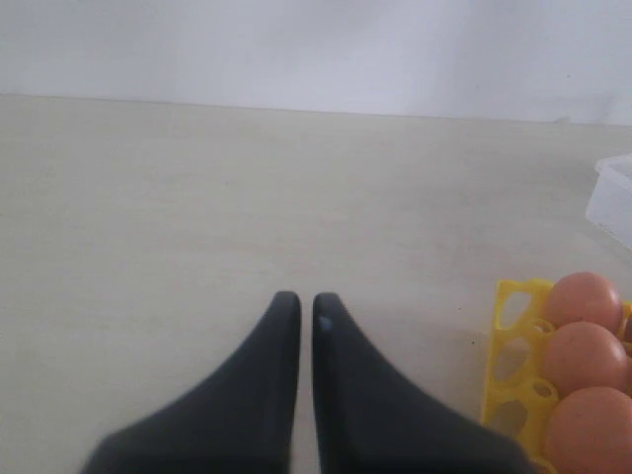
Depth to the spot at pixel (614, 205), please.
A: 65.2 cm
B: 39.5 cm
Answer:
B: 39.5 cm
Give the depth of the spot at pixel (249, 410) relative to the camera.
A: 2.6 cm
B: 6.5 cm
C: 4.1 cm
D: 1.6 cm
Answer:
B: 6.5 cm
When you look at this picture and think about how far things are from the camera, which would you say is nearer, the spot at pixel (462, 284) or the spot at pixel (58, 427)?
A: the spot at pixel (58, 427)
B: the spot at pixel (462, 284)
Answer:
A: the spot at pixel (58, 427)
Out of the spot at pixel (308, 158) and the spot at pixel (369, 287), which is closer in?
A: the spot at pixel (369, 287)
B: the spot at pixel (308, 158)
Answer:
A: the spot at pixel (369, 287)
So how far away from us is the spot at pixel (327, 18) in this picture?
A: 53.4 cm
B: 88.1 cm
Answer:
A: 53.4 cm
